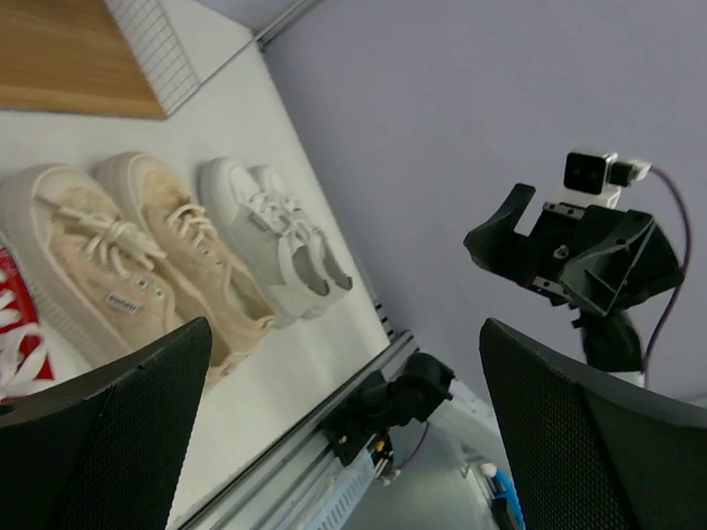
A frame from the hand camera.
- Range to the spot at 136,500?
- 3.7 in.
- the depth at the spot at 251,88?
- 31.7 in.
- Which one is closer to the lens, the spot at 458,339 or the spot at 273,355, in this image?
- The spot at 273,355.
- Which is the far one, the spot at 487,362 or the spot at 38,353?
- The spot at 38,353.
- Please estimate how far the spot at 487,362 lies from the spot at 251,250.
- 18.0 in.
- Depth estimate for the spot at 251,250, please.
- 22.0 in.
